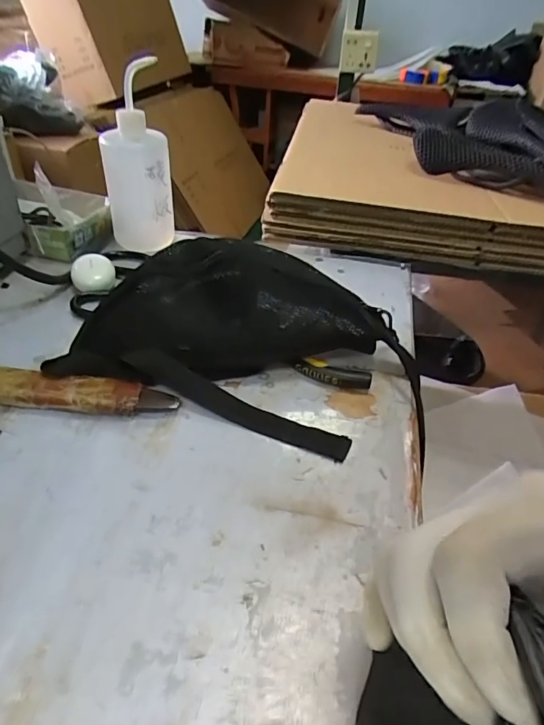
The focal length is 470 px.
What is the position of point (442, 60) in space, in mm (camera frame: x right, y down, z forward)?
(825, -1457, 2273)

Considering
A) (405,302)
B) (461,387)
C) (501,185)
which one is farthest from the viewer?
(461,387)

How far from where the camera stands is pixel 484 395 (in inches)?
32.62

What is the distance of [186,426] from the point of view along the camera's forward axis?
0.385 metres

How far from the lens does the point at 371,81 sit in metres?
1.998

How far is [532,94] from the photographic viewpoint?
2.097 m

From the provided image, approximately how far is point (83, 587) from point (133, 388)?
0.521 ft

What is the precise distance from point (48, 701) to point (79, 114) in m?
2.199

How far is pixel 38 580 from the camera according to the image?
28.0 centimetres

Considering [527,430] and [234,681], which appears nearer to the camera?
[234,681]

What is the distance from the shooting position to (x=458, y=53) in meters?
2.279

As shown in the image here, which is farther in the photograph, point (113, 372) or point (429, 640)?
point (113, 372)

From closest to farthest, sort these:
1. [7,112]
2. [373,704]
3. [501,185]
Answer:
[373,704] < [501,185] < [7,112]

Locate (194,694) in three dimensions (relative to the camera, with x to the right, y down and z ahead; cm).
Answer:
(-4.0, 17.0, 24.1)

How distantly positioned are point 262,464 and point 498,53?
8.402 ft

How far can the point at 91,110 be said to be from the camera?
7.186 feet

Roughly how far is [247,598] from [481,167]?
0.653 metres

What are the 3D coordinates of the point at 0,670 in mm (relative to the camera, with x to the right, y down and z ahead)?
(-140, 159, 244)

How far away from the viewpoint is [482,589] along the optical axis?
15.0 cm

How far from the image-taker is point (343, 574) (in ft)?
0.965

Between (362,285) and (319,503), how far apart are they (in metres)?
0.327

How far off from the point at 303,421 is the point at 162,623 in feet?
0.601

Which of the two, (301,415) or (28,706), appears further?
(301,415)
